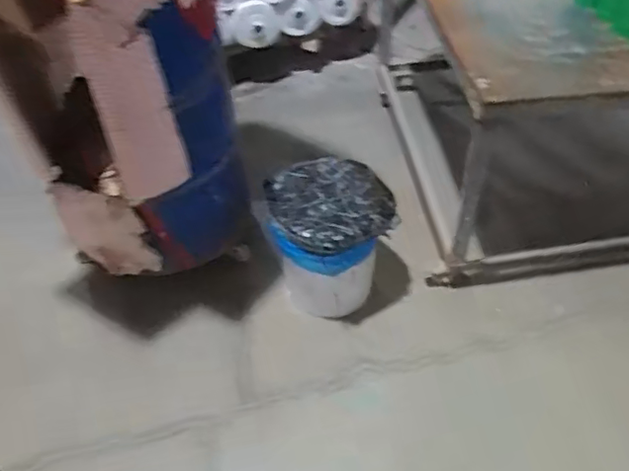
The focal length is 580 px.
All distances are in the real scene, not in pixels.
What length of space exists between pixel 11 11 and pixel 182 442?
1.066 m

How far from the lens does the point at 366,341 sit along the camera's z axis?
5.463 feet

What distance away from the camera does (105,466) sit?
4.868 ft

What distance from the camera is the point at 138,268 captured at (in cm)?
170.7

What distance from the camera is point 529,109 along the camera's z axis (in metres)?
1.337

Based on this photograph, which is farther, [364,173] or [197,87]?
[364,173]

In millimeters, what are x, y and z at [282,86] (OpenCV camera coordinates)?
(-140, -673, 2694)

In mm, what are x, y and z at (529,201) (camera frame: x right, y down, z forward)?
(855, -131, 2252)

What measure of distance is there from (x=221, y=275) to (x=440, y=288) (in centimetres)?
69.3

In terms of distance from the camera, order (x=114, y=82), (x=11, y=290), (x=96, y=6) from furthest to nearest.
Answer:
(x=11, y=290) > (x=114, y=82) > (x=96, y=6)

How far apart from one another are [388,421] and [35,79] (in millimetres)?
1384

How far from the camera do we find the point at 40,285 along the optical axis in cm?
190.0

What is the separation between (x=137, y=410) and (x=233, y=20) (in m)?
1.545

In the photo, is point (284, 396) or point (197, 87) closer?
point (197, 87)

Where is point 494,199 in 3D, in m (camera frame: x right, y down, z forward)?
(0.717, -0.139, 2.272)

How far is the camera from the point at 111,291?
1.889m

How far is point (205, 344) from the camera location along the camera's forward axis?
1761 mm

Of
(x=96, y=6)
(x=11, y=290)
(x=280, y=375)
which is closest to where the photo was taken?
(x=96, y=6)

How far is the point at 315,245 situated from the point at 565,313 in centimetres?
83.5

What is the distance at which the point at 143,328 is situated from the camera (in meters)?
1.826

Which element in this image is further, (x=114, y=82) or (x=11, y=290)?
(x=11, y=290)

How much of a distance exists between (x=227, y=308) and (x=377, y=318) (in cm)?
46.5

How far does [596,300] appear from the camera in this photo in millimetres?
1775
